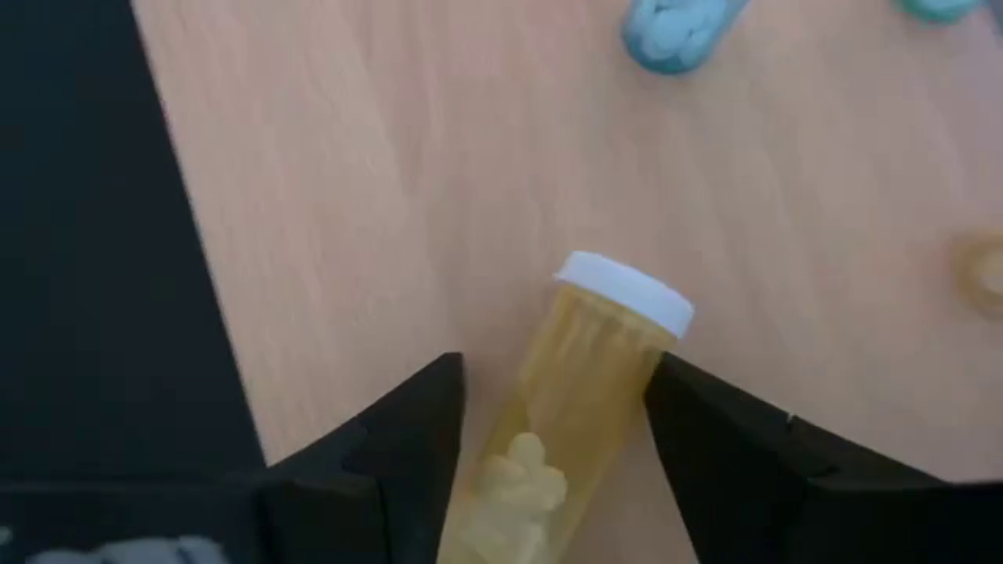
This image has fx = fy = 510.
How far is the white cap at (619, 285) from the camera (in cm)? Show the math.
True size ≈ 2.9 cm
Edge pixels: (567, 260), (690, 319)
Size in pixels = √((690 - 567)² + (319 - 260)²) = 136 px
Depth = focal length · true size / size in pixels = 510 · 2.9 / 136 = 10.9 cm
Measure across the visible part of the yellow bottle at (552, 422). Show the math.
True size ≈ 2.5 cm
Edge pixels: (508, 402), (616, 453)
Size in pixels = √((616 - 508)² + (453 - 402)²) = 119 px
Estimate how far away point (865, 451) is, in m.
0.063
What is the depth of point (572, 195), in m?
0.116
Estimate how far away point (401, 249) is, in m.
0.114
